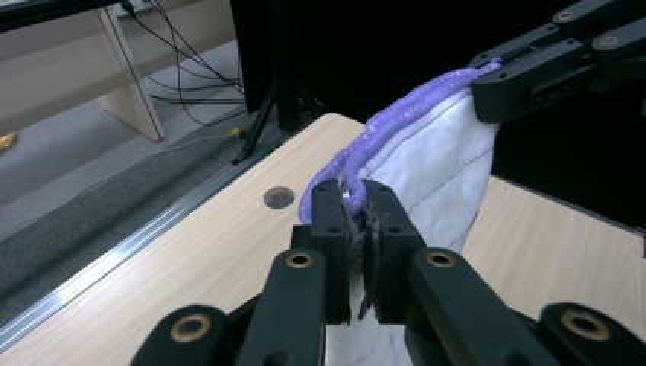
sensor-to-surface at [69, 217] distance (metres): 1.280
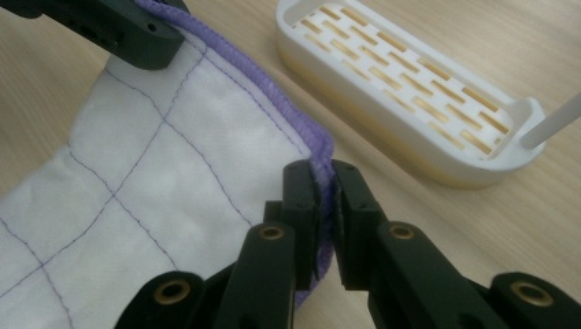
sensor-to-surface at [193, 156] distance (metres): 0.124
